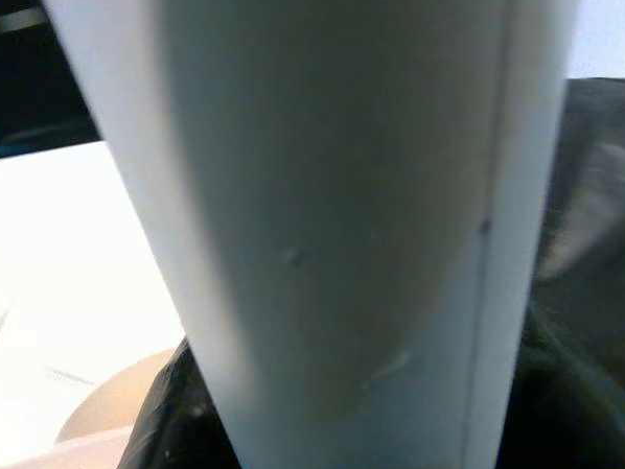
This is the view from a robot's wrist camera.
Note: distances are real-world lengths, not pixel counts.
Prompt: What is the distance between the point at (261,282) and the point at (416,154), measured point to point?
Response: 23 mm

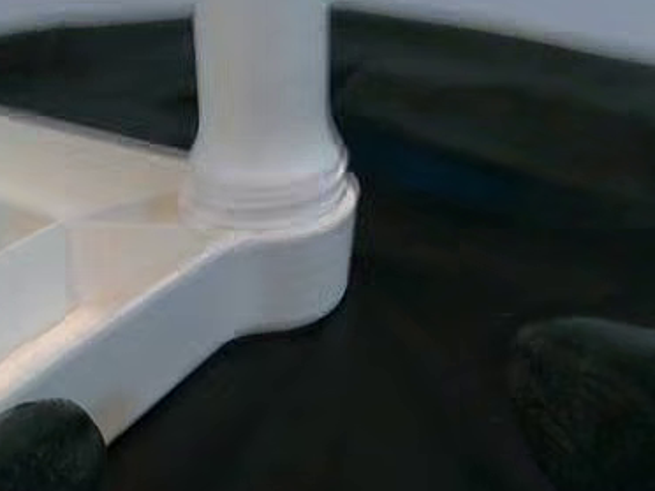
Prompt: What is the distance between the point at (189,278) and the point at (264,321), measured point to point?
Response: 38 mm

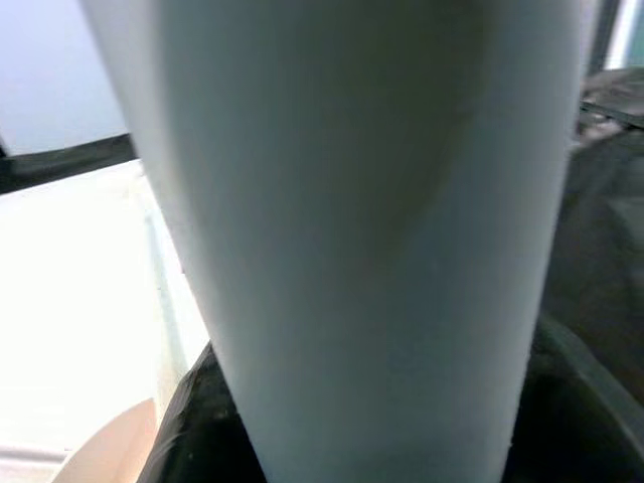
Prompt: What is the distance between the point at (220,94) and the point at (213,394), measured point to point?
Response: 45 mm

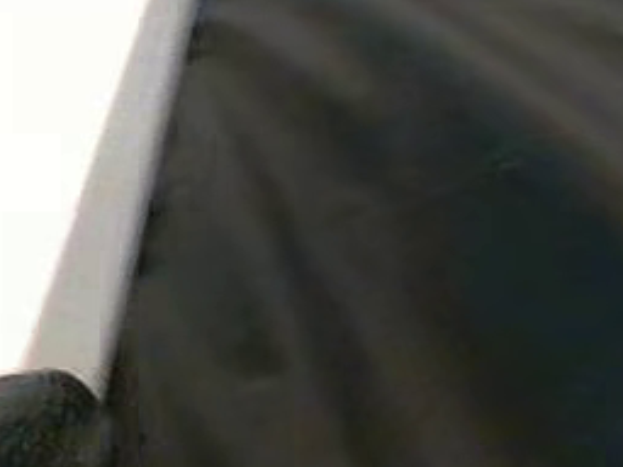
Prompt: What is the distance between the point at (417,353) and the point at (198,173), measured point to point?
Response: 112 mm

